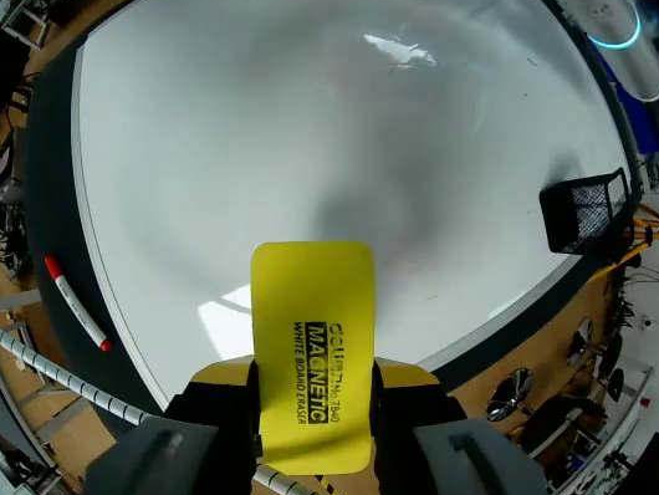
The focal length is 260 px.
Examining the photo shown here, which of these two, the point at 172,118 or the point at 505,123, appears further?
the point at 505,123

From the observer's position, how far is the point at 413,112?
0.664 feet

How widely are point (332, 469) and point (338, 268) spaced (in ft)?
0.296

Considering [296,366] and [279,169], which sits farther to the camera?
[279,169]

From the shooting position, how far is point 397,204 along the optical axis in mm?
205

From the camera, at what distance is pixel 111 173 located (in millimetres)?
183

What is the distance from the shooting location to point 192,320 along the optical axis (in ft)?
0.644

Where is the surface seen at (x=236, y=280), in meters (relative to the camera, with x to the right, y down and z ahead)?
(-0.073, 0.026, 0.198)

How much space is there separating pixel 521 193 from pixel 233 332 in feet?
1.009

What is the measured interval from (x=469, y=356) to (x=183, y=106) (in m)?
0.365

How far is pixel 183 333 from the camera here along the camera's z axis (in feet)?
0.643

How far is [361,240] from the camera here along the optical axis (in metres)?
0.204

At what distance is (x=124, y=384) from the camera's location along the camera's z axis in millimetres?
196

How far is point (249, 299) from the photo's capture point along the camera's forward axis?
19.9 cm

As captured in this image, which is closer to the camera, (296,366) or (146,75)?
(296,366)

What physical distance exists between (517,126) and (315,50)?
0.746ft

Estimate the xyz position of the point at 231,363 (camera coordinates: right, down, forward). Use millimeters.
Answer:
(-36, 43, 85)

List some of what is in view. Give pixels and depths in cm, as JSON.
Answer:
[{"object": "yellow eraser", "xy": [312, 316], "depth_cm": 9.2}]
